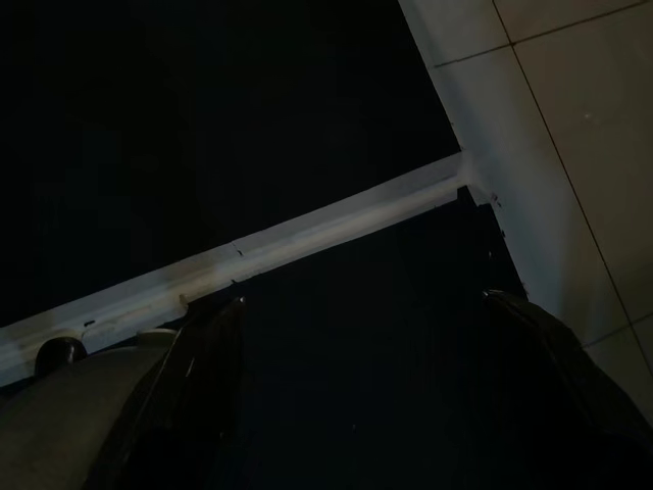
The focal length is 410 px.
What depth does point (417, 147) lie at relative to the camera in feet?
2.118

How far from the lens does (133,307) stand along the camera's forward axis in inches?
21.58

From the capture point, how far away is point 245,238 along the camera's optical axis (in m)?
0.586

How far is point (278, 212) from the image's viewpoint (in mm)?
599

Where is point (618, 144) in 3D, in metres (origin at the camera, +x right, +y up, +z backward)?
(0.571, 0.186, -0.808)

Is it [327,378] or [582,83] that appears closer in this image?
[327,378]

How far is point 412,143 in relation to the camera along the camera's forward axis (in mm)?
647

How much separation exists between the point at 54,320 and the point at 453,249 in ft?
1.886

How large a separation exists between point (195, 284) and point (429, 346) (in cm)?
35.8

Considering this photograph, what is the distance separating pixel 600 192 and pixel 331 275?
0.557 m

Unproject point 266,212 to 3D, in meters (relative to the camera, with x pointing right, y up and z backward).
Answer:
(-0.086, 0.039, -0.597)

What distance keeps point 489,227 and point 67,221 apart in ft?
2.057

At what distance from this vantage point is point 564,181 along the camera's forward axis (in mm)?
774

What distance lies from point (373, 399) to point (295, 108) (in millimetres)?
450

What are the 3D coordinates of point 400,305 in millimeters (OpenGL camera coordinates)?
(113, -101, -636)

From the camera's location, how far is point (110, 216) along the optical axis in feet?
1.835

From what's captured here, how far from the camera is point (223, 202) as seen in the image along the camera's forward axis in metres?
0.593

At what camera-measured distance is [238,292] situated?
22.90 inches

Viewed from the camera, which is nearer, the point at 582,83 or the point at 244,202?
the point at 244,202

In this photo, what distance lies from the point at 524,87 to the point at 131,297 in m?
0.778
